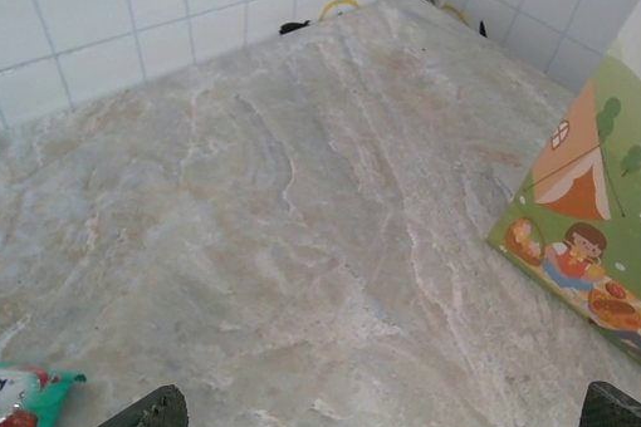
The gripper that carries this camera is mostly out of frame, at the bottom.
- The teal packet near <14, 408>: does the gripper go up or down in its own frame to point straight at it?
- down
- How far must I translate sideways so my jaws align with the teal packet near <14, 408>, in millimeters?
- left by 211 mm
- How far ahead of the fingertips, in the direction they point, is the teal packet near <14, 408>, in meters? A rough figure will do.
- 0.13 m
